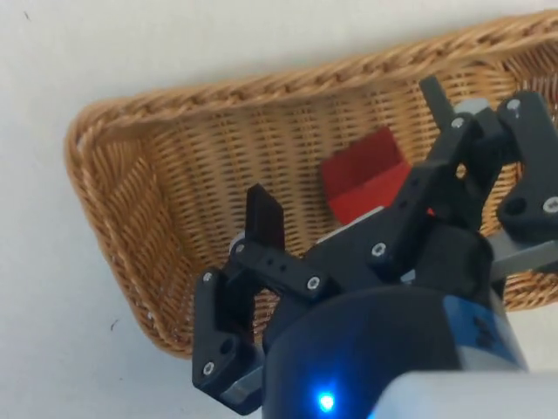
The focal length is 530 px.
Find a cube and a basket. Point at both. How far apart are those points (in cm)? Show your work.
Cube: pixel (362, 175), depth ≈ 31.5 cm
Basket: pixel (139, 201), depth ≈ 33.7 cm
Difference in the image plane ≈ 13.9 cm
Depth difference = 33.7 - 31.5 = 2.2 cm
Total distance = √(difference in the image plane² + depth difference²) = √(13.9² + 2.2²) = 14.1 cm
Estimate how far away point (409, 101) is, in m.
0.331
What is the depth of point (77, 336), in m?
0.450
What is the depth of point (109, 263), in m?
0.325
